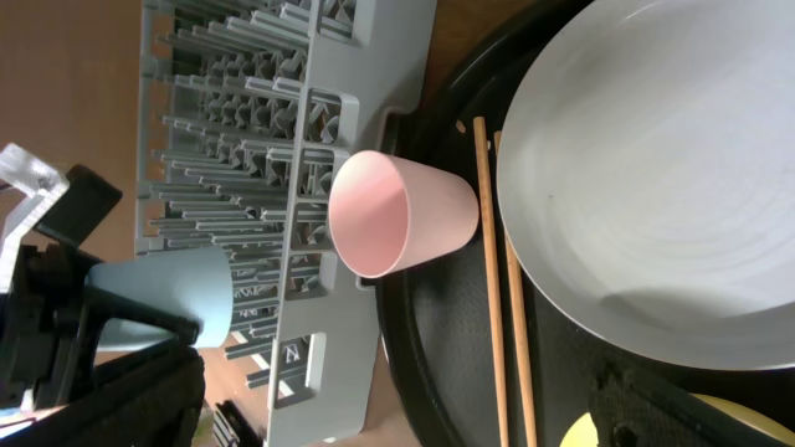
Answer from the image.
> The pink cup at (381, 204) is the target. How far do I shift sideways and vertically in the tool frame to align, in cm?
left: 1.0 centimetres, down: 3.4 centimetres
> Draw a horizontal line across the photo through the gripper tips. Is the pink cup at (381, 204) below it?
no
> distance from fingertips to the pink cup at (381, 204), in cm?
19.3 centimetres
